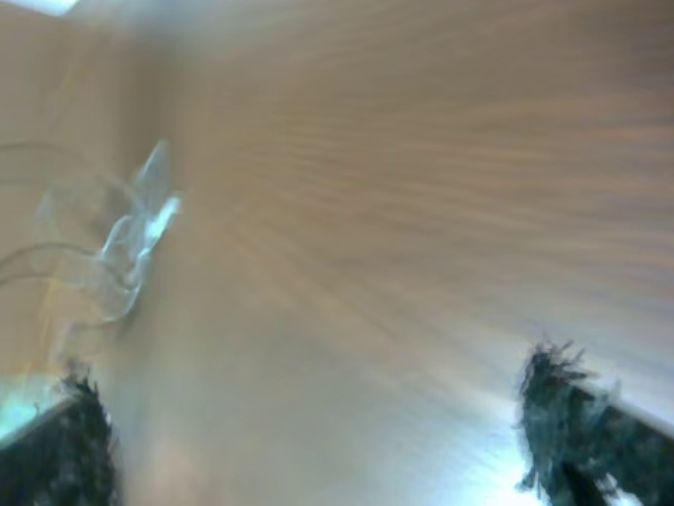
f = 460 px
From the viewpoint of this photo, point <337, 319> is 9.6 in away.
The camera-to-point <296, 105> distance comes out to 10.8 in.
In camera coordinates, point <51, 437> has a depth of 2.8 in.
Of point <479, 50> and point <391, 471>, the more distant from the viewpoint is point <391, 471>.
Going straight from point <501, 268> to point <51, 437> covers 6.0 in.
